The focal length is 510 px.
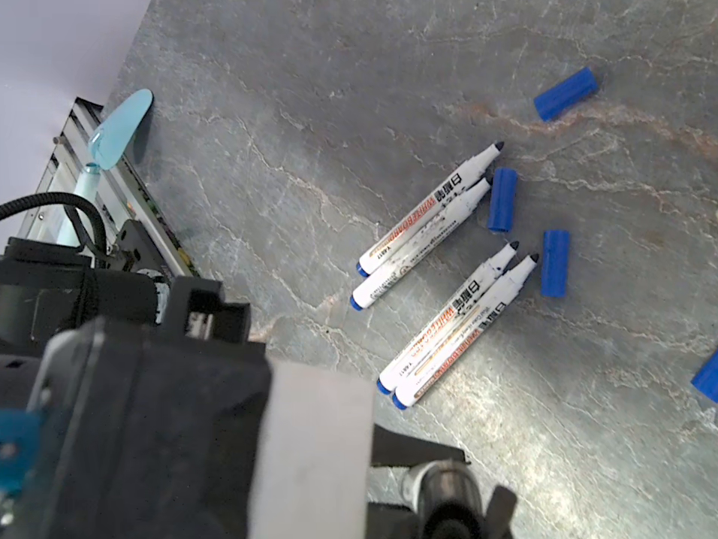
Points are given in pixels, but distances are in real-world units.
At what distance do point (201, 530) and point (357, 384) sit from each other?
31mm

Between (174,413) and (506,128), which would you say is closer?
(174,413)

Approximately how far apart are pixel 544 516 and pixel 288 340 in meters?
0.220

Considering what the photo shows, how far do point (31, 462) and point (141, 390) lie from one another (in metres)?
0.017

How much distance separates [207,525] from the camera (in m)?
0.070

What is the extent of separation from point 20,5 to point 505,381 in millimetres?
617

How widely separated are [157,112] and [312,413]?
0.546m

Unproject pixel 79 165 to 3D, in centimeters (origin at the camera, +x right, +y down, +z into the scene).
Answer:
(-31.7, -11.5, 65.5)

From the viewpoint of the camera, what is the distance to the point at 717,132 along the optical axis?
22.1 centimetres

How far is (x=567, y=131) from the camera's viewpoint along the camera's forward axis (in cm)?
27.2

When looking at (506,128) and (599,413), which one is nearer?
(599,413)

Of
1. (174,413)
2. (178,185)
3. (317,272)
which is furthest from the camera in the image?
(178,185)

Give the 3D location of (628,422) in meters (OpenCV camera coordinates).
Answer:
(0.136, 0.072, 0.236)

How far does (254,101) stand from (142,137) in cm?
17.8

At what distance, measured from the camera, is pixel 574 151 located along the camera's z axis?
267mm

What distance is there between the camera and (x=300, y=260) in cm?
40.3

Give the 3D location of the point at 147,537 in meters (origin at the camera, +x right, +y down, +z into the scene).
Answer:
(-0.024, 0.030, 0.067)

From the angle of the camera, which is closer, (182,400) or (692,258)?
(182,400)

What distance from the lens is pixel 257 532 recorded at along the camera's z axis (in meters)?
0.074

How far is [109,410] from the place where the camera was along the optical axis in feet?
0.221

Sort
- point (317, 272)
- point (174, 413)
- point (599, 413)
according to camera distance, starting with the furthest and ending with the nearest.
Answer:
point (317, 272) → point (599, 413) → point (174, 413)

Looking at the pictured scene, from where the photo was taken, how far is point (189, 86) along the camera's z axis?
0.529 meters

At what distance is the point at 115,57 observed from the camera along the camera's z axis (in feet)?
2.161
